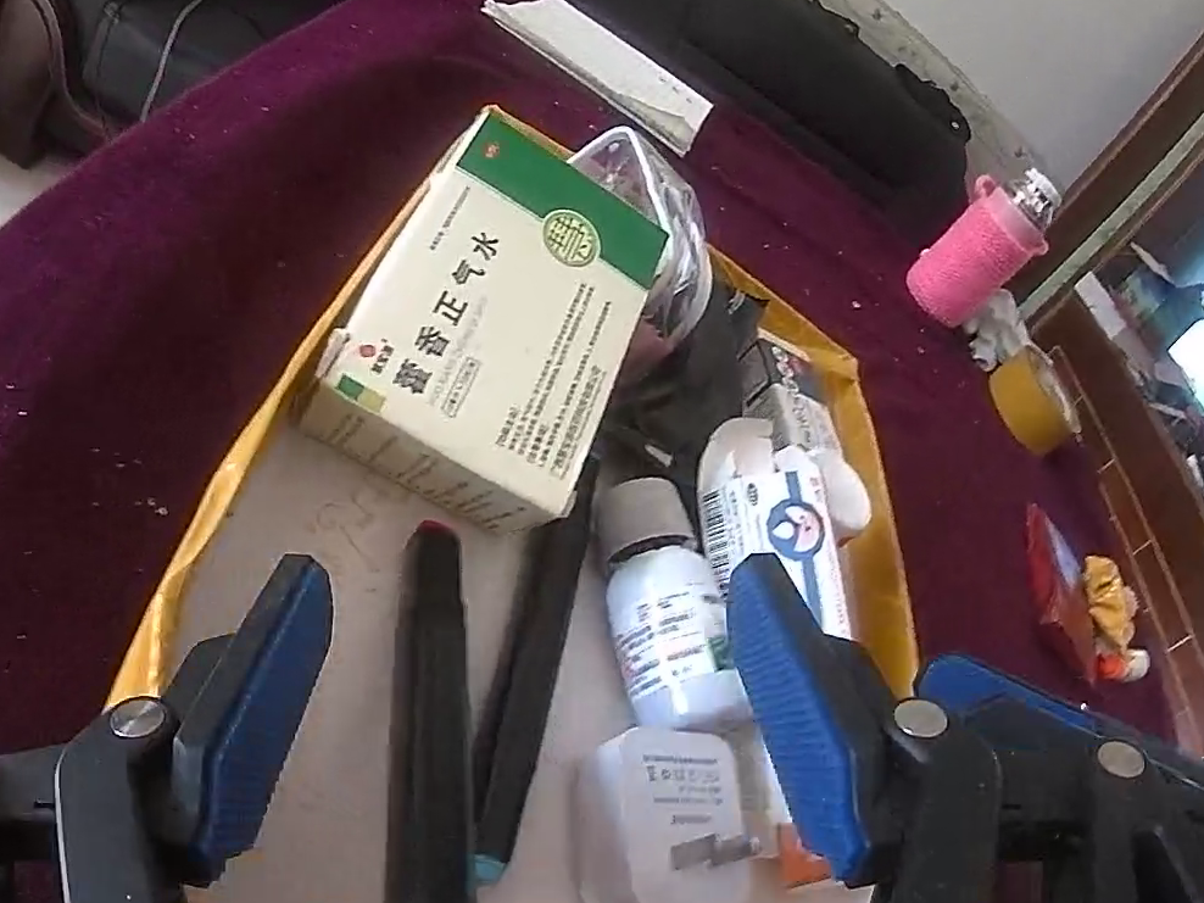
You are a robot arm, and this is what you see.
[request] Tell me which of the red packet and the yellow-rimmed tray sits nearer to the lens.
A) the red packet B) the yellow-rimmed tray
[reply] B
[request] the green-and-white medicine box, width
A) 42 mm B) 70 mm
[reply] B
[request] how long the green-and-white medicine box in real life
A) 104 mm B) 55 mm C) 29 mm
[reply] A
[request] Next, the distance between the white bottle near (661, 617) and the pink-sleeved bottle near (977, 251).
A) 62 mm B) 282 mm C) 132 mm D) 602 mm
[reply] D
[request] Which is further off, the green-and-white medicine box or the white plug adapter?
A) the white plug adapter B) the green-and-white medicine box
[reply] B
[request] For this image, determine the depth of the black red-capped marker.
A) 80 mm B) 31 mm C) 50 mm D) 128 mm
[reply] D
[request] what is distance of the yellow tape roll to the camera
A) 585 mm B) 1082 mm C) 171 mm D) 317 mm
[reply] A
